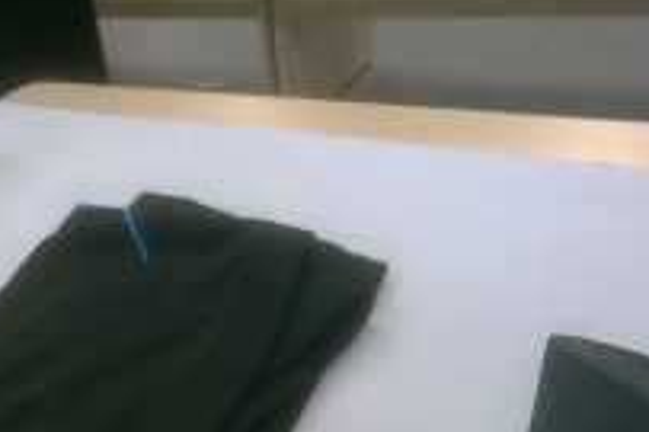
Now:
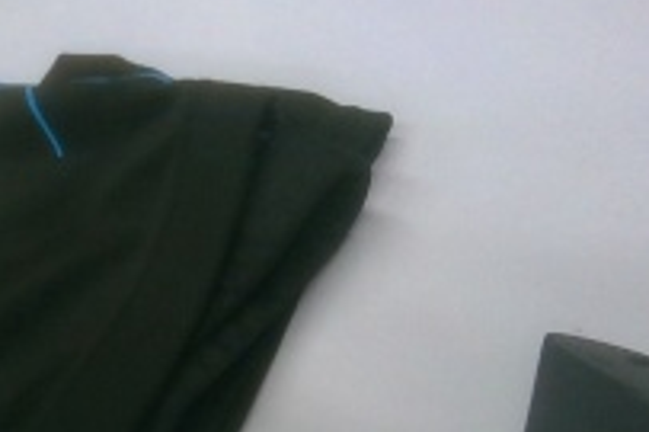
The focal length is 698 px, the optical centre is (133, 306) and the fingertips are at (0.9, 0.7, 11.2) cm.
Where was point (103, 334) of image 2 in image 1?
[191, 372]
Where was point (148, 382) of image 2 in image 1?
[226, 404]
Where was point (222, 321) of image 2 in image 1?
[273, 376]
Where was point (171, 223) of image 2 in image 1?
[238, 310]
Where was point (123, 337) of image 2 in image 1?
[206, 375]
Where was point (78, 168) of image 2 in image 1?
[160, 268]
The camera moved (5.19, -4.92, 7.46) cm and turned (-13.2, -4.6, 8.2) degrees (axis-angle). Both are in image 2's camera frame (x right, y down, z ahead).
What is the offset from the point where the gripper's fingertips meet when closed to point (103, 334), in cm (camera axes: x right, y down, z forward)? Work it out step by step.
In image 1: (191, 372)
Lens distortion: small
With the camera's turn undone = (191, 372) rotated by (13.2, 4.6, -8.2) degrees = (246, 197)
Parallax in x = 246 − 103 = 143 px
Pixels from centre = 246 − 133 = 113 px
Depth = (focal length × move right − pixels from centre × move ahead) / parallax = (698 × 5.19 − 113 × 7.46) / 143 = (3622.62 − 842.98) / 143 = 2779.64 / 143 = 19.4 cm
Right of the camera = (x − centre x) × depth / focal length = (103 − 133) × 19.4 / 698 = -0.8 cm
Down from the camera = (y − centre y) × depth / focal length = (334 − 306) × 19.4 / 698 = 0.8 cm
Offset = (right, down, depth) − fingertips = (-0.8, 0.8, 19.4) − (0.9, 0.7, 11.2) = (-1.7, 0.1, 8.2) cm
If I closed now, would that point be between the fingertips? no
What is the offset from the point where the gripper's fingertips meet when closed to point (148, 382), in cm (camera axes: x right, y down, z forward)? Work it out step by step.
In image 1: (226, 404)
Lens distortion: small
With the camera's turn undone = (226, 404) rotated by (13.2, 4.6, -8.2) degrees = (285, 225)
Parallax in y = 225 − 382 = -157 px
Pixels from centre = 225 − 306 = -81 px
Depth = (focal length × move down − pixels from centre × move ahead) / parallax = (698 × (-4.92) − (-81) × 7.46) / (-157) = (-3434.16 − (-604.26)) / (-157) = -2829.9 / (-157) = 18.0 cm
Right of the camera = (x − centre x) × depth / focal length = (148 − 133) × 18.0 / 698 = 0.4 cm
Down from the camera = (y − centre y) × depth / focal length = (382 − 306) × 18.0 / 698 = 2.0 cm
Offset = (right, down, depth) − fingertips = (0.4, 2.0, 18.0) − (0.9, 0.7, 11.2) = (-0.5, 1.3, 6.8) cm
If I closed now, would that point be between the fingertips? no
